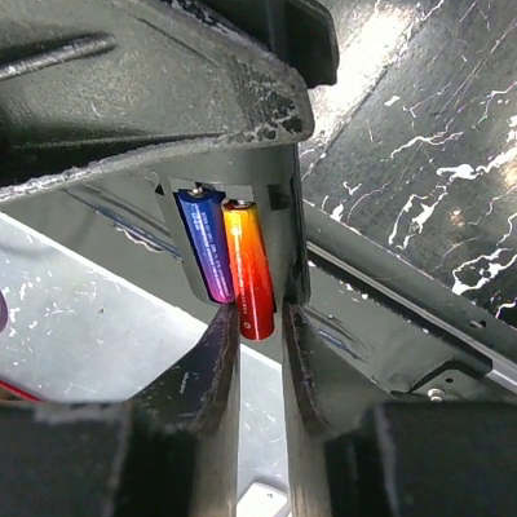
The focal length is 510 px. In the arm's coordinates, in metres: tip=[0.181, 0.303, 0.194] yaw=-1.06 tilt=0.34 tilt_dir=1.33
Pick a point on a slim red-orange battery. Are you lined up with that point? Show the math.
Slim red-orange battery: at (244, 238)
Where the gripper would land: (267, 316)
Offset right in the picture ≈ -0.004 m
Offset up in the picture ≈ 0.031 m
Picture right, in the arm's axes = (cos(yaw), sin(yaw)) = (cos(-1.06), sin(-1.06)) = (0.489, -0.872)
Picture up, in the arm's axes = (-sin(yaw), cos(yaw)) = (0.872, 0.489)
Move = offset right × picture right + offset up × picture up = -0.004 × (0.489, -0.872) + 0.031 × (0.872, 0.489) = (0.025, 0.019) m
Goal = tip + move = (0.181, 0.303) + (0.025, 0.019) = (0.206, 0.322) m
Distance to move = √(0.025² + 0.019²) = 0.031 m
Lined up (within 0.02 m)? 0.031 ≥ 0.02, so no
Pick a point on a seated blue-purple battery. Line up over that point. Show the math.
Seated blue-purple battery: at (200, 203)
Where the gripper would land: (267, 316)
Offset right in the picture ≈ -0.014 m
Offset up in the picture ≈ 0.041 m
Picture right, in the arm's axes = (cos(yaw), sin(yaw)) = (cos(-1.06), sin(-1.06)) = (0.489, -0.872)
Picture up, in the arm's axes = (-sin(yaw), cos(yaw)) = (0.872, 0.489)
Move = offset right × picture right + offset up × picture up = -0.014 × (0.489, -0.872) + 0.041 × (0.872, 0.489) = (0.029, 0.032) m
Goal = tip + move = (0.181, 0.303) + (0.029, 0.032) = (0.210, 0.335) m
Distance to move = √(0.029² + 0.032²) = 0.043 m
Already lined up (within 0.02 m)? 0.043 ≥ 0.02, so no
